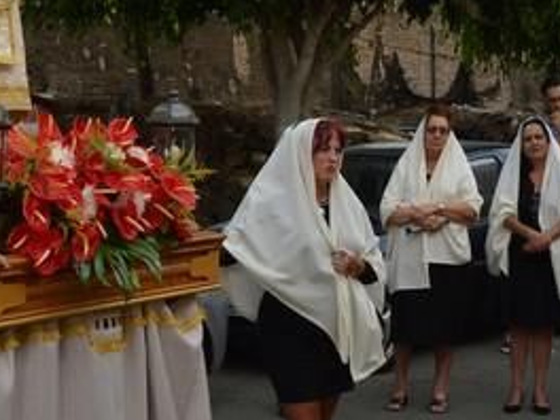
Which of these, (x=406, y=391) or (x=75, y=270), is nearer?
(x=75, y=270)

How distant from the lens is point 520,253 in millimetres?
9804

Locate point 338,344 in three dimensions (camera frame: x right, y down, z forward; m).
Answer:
(0.24, 0.55, 6.26)

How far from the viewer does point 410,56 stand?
37.7 m

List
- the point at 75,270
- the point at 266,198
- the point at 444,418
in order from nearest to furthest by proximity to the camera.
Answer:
the point at 75,270 < the point at 266,198 < the point at 444,418

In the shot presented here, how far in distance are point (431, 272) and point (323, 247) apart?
3.62 metres

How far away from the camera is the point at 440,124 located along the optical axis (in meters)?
9.85

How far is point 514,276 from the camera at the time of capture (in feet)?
31.9

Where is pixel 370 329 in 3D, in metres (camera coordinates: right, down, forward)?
(0.38, 0.50, 6.37)

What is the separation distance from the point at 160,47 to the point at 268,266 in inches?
907

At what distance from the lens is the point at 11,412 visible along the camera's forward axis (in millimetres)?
5292

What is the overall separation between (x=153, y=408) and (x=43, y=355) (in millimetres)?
601

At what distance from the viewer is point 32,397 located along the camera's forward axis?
5346 millimetres

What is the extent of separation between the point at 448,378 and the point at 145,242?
15.9ft

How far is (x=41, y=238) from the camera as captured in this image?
5.27m

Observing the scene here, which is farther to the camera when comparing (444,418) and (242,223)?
(444,418)

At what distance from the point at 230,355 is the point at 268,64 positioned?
8243 mm

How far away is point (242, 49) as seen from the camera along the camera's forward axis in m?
32.2

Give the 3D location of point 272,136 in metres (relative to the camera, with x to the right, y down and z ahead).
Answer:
(-0.11, -1.08, 22.58)

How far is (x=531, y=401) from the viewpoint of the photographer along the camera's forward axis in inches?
388

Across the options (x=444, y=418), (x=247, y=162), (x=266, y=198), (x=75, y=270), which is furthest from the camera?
(x=247, y=162)

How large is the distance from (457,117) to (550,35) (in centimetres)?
812

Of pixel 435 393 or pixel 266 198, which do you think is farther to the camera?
pixel 435 393
